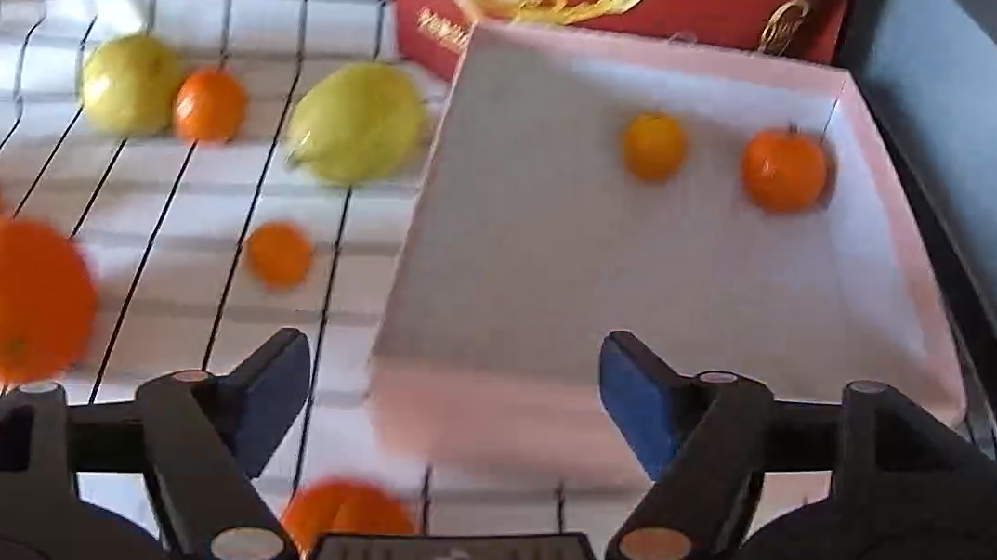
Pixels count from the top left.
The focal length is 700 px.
Between the small orange at (279, 254) and the lemon, which one has the shorter length in reality?
(A) the small orange (B) the lemon

A

To put the white box at (630, 278) where the lemon is, should it go right or left in the photo?
(A) left (B) right

A

To reach the white box at (630, 278), which way would the small orange at (279, 254) need to slide across the image, right or left?
(A) right (B) left

A

Vertically in the frame, which direction is the lemon from the white box at (630, 278): down or up?
(A) down (B) up

B

